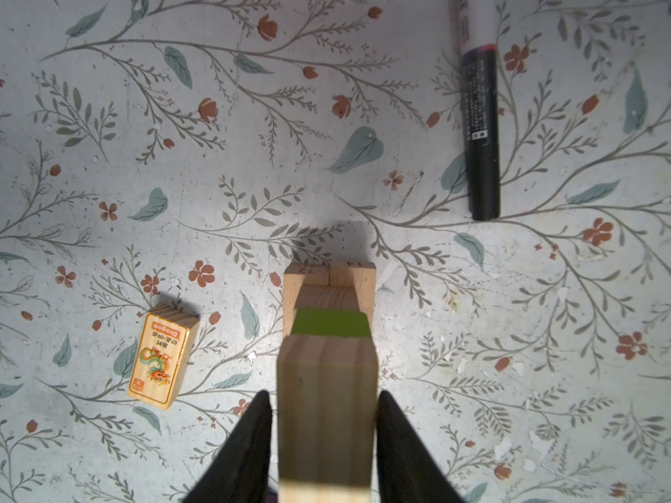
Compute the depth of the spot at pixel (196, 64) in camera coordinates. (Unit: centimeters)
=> roughly 15.5 cm
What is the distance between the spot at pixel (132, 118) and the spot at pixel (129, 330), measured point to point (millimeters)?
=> roughly 129 mm
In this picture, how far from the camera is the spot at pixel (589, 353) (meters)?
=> roughly 0.189 m
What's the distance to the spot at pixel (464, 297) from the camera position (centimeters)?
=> roughly 18.2 cm
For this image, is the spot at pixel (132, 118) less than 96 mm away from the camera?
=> no
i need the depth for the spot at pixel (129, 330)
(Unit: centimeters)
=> roughly 18.9 cm
